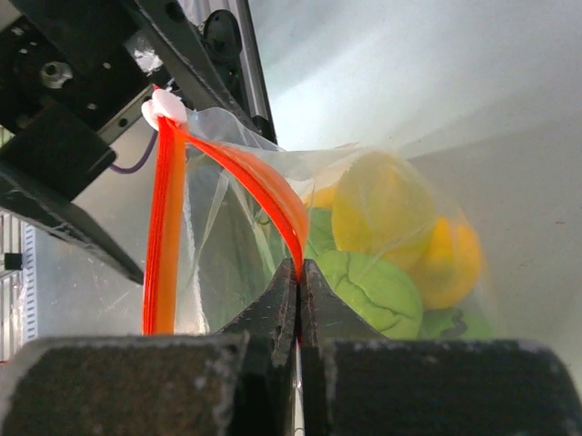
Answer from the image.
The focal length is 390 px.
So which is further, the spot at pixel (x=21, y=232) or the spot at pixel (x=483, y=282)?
spot at pixel (x=21, y=232)
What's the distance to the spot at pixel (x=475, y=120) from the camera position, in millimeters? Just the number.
324
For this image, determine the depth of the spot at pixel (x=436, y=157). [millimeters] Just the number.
335
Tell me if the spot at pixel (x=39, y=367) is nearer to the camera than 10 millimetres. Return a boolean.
false
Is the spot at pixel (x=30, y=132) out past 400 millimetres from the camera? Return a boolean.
false
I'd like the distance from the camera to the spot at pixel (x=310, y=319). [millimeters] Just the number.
87
